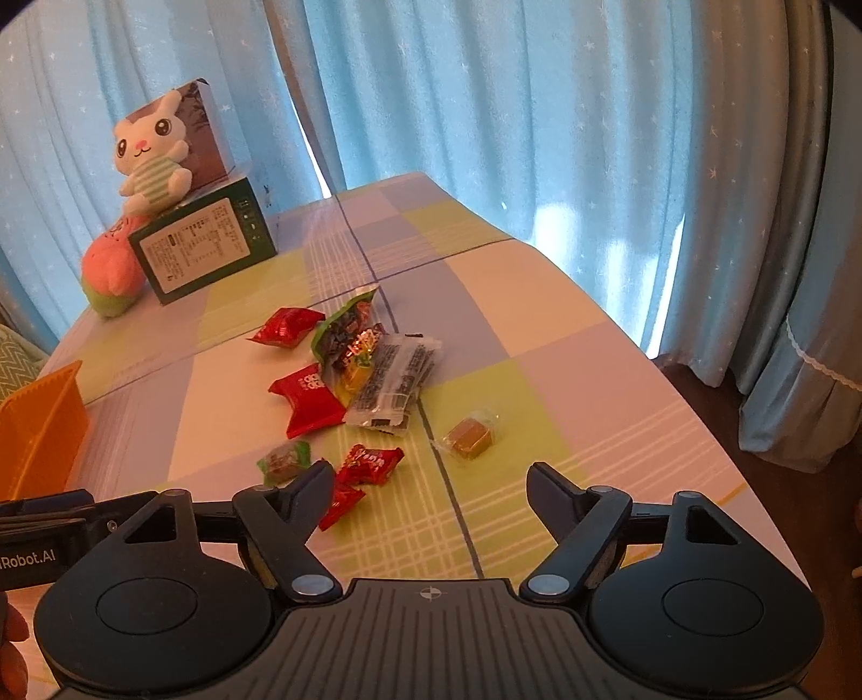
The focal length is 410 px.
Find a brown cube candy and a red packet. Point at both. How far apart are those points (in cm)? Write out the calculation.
Brown cube candy: pixel (471, 436), depth ≈ 24.9 cm
Red packet: pixel (366, 465), depth ≈ 23.8 cm
Difference in the image plane ≈ 6.6 cm
Depth difference = 24.9 - 23.8 = 1.1 cm
Total distance = √(difference in the image plane² + depth difference²) = √(6.6² + 1.1²) = 6.7 cm
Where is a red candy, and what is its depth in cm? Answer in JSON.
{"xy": [315, 404], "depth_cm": 28.8}
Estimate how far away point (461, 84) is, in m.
0.643
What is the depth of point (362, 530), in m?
0.225
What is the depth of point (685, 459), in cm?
21.2
